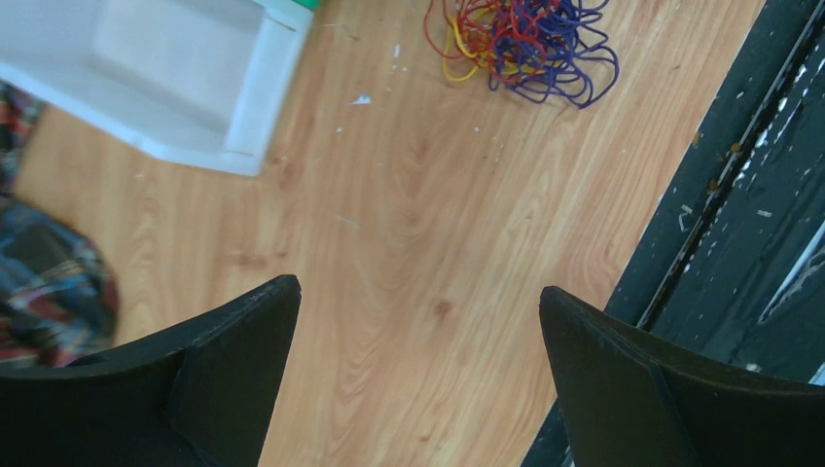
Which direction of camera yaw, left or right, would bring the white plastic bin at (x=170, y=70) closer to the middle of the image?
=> left
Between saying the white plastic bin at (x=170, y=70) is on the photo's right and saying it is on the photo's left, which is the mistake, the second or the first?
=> the first
